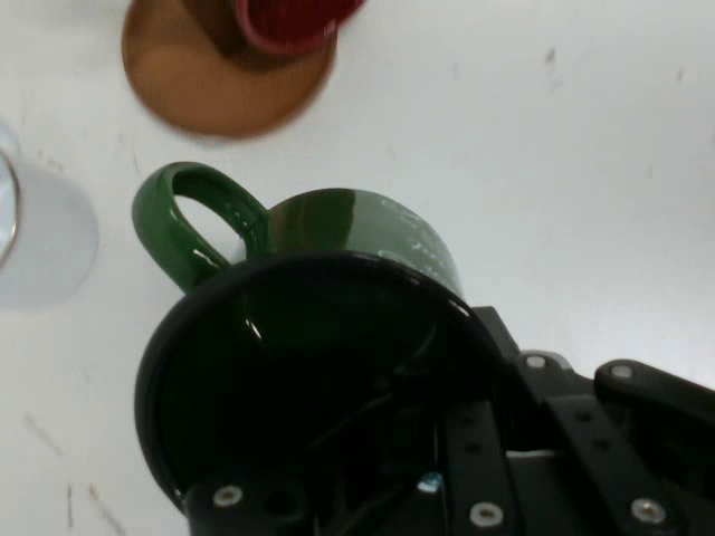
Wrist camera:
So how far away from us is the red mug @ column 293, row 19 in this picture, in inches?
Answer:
16.2 inches.
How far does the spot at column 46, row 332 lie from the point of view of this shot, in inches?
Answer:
17.9 inches.
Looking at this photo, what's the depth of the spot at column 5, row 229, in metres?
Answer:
0.460 metres.
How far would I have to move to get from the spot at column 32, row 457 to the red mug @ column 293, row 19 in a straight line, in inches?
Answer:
12.8 inches.
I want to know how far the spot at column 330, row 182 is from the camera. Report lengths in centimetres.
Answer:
44.3 centimetres.
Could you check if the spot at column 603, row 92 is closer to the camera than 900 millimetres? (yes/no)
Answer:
Yes.
